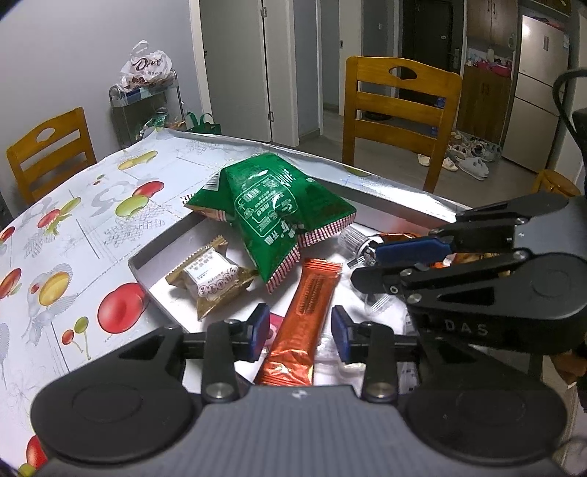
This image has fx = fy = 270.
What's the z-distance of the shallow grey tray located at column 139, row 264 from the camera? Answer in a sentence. From the viewpoint of this photo, the shallow grey tray located at column 139, row 264 is 20.1 centimetres away.
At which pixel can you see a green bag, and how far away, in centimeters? column 272, row 209, 19.5 centimetres
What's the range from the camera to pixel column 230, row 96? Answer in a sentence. Pixel column 230, row 96 lies at roughly 236.9 centimetres from the camera.
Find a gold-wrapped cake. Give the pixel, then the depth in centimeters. column 211, row 279, 18.6 centimetres
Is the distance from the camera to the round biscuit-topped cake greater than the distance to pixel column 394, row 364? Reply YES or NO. I can't tell, because I don't see any round biscuit-topped cake.
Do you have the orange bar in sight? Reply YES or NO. YES
